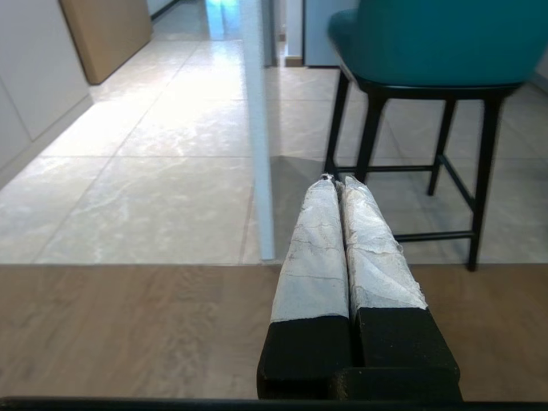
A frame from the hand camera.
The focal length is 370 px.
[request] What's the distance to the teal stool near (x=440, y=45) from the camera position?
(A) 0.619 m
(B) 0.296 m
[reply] A
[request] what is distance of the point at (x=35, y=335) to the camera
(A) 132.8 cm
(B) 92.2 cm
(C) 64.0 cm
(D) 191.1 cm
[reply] B
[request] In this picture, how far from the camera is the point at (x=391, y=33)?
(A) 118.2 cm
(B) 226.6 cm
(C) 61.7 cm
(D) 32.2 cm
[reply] C
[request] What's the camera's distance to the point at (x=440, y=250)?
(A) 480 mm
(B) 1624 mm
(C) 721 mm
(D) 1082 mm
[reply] D
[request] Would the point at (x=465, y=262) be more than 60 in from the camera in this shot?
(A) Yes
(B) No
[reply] B
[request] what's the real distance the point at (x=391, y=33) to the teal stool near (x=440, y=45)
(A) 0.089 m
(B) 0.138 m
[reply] A
